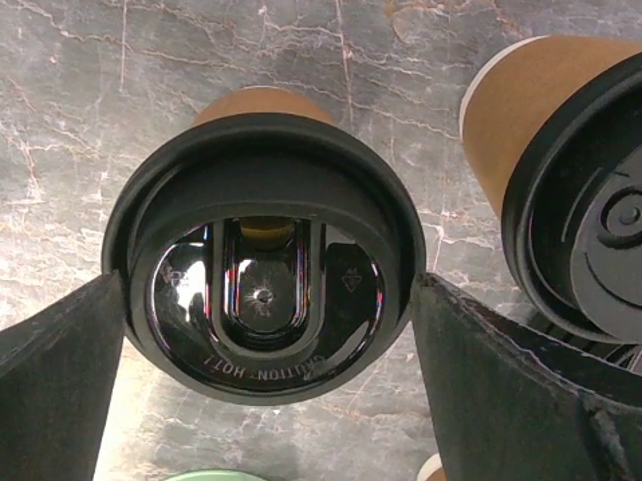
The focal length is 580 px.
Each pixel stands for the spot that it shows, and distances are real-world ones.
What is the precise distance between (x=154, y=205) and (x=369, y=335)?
0.220 feet

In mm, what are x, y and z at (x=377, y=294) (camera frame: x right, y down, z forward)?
(14, 14, 154)

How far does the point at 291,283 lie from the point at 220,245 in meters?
0.021

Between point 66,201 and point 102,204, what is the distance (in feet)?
0.050

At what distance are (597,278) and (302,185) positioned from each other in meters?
0.082

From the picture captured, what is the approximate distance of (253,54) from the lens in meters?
0.218

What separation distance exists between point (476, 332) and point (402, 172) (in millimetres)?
151

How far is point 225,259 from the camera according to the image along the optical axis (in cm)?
14.3

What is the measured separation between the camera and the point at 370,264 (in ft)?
0.488

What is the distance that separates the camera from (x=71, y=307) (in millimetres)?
113

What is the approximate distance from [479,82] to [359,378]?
0.159 m

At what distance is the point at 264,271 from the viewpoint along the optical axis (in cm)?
14.8

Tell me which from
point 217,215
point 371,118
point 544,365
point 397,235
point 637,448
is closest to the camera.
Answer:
point 637,448

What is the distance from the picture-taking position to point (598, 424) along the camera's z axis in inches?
2.67

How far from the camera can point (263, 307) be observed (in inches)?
5.99

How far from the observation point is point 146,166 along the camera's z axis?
0.140 meters

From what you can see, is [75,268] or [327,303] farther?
[75,268]

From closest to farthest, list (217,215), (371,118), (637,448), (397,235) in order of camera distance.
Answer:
(637,448), (217,215), (397,235), (371,118)

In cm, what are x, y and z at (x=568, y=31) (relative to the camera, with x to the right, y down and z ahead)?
(9.5, -8.1, 22.8)

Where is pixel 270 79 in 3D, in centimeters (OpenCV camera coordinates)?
(-2.0, -6.3, 22.4)

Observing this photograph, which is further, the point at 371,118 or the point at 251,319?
the point at 371,118

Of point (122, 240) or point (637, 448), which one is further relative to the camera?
point (122, 240)

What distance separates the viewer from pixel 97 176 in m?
0.235
